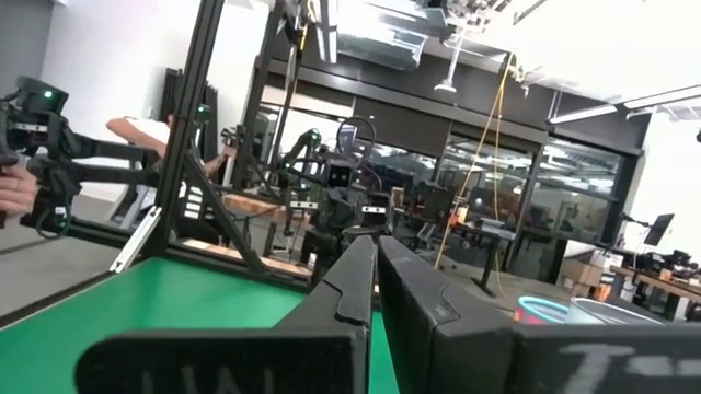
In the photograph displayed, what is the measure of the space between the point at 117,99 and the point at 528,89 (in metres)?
4.930

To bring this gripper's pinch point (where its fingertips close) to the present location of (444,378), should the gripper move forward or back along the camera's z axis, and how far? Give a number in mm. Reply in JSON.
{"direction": "back", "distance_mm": 52}

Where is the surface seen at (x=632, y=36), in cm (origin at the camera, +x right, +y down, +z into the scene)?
(280.4, -156.5, 349.1)

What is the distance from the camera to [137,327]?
477 mm

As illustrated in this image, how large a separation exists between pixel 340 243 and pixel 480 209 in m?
4.532

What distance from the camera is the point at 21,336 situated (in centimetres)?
40.2

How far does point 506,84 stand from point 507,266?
248.7 cm

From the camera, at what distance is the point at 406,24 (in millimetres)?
3706

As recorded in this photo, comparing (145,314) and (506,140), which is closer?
(145,314)

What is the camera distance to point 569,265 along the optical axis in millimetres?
4798

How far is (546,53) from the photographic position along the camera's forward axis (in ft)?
13.615

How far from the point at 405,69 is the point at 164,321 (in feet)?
14.934

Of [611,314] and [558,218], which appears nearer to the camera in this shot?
[611,314]

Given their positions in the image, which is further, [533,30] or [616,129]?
[616,129]

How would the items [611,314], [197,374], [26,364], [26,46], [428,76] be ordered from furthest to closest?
[428,76] → [26,46] → [26,364] → [611,314] → [197,374]

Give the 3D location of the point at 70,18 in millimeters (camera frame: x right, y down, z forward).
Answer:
(-2689, -1721, 3436)

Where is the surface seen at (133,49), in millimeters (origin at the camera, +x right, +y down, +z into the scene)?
(-2126, -1441, 3507)

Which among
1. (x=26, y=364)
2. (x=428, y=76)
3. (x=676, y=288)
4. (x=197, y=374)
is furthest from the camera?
(x=428, y=76)

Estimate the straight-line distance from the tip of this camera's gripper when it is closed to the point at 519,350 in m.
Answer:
0.072

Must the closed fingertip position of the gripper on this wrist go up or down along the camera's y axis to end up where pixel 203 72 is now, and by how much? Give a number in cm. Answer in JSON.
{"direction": "up", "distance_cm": 27.4}

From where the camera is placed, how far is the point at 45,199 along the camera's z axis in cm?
73.6

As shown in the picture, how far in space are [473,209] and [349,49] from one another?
265.6cm

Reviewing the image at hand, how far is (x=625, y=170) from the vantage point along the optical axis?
15.958 ft

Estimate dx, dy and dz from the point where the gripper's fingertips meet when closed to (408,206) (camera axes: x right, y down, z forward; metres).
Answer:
(0.757, 0.120, 4.494)

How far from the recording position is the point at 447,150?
15.798ft

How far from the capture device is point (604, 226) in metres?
4.922

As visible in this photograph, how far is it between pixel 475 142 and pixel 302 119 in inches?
91.93
